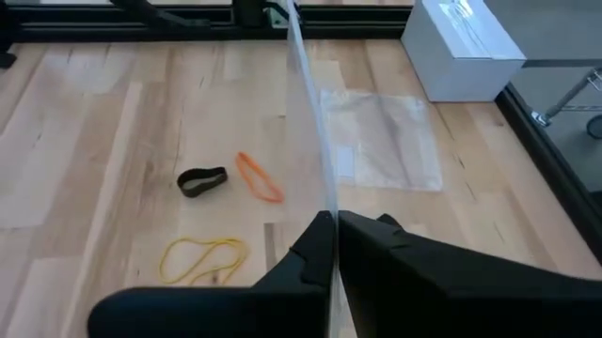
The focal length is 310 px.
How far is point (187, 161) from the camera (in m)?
0.368
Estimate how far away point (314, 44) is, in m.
0.513
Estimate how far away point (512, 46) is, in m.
0.408
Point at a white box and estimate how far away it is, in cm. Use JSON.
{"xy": [467, 57], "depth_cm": 39.0}
